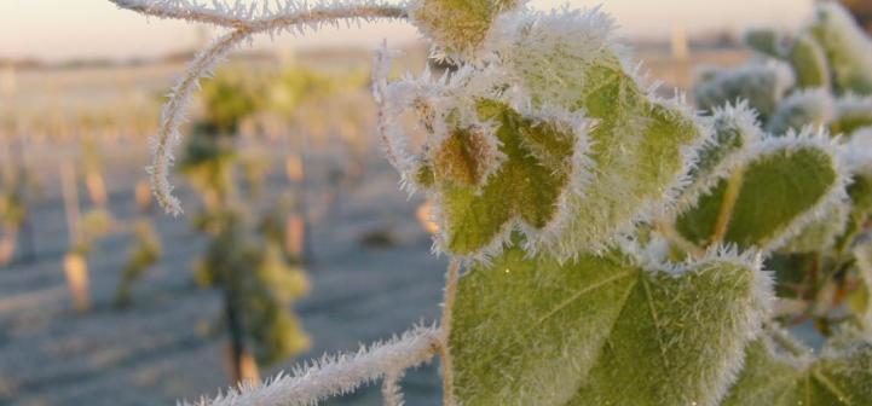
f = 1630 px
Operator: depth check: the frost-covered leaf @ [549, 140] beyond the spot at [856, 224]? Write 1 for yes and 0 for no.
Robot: 0
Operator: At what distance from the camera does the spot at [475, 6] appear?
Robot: 38 cm.
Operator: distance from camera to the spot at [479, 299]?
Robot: 42 cm.
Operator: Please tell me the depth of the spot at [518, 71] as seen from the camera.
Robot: 39 cm.
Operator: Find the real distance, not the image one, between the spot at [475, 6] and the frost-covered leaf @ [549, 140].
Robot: 4 cm.
